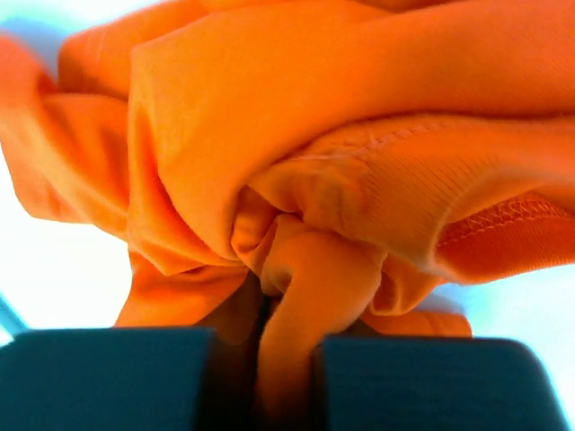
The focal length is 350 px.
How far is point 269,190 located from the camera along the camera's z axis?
10.3cm

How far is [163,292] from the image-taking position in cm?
13.3

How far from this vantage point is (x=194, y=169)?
105mm

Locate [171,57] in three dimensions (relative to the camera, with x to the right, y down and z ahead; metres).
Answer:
(-0.035, -0.047, 0.102)

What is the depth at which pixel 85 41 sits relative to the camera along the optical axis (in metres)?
0.121

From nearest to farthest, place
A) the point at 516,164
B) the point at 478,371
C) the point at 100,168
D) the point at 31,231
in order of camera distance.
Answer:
the point at 478,371
the point at 516,164
the point at 100,168
the point at 31,231

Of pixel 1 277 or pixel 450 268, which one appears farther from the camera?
pixel 1 277

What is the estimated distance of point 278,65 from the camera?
3.77 inches

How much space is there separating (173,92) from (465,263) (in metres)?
0.101

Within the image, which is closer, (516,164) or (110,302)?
(516,164)

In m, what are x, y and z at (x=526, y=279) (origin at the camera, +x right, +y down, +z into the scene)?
(0.091, 0.024, 0.135)

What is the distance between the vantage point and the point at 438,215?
89 millimetres

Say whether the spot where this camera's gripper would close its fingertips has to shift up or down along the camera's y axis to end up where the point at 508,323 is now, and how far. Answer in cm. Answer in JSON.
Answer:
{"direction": "down", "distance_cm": 2.7}

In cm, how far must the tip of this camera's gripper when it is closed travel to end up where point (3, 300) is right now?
16.4

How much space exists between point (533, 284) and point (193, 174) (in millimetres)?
133

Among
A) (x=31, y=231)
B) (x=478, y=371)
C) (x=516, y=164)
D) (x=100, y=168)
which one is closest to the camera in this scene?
(x=478, y=371)

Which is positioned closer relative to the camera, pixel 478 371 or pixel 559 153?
pixel 478 371

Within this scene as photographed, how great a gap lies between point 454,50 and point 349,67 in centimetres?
2.7

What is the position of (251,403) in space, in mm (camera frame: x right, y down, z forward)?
(-7, 34, 63)

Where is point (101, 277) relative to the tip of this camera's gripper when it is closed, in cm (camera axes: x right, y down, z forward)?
(-9.6, 1.4, 2.9)

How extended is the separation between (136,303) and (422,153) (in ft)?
0.376

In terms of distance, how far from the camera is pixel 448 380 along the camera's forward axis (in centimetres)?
3.1

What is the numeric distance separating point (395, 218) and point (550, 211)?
5.2 centimetres

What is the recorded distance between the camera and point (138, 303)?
0.133 meters

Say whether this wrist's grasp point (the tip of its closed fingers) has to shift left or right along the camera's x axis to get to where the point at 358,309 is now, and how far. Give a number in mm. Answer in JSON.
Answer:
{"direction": "right", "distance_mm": 17}

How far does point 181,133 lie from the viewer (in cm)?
10.5
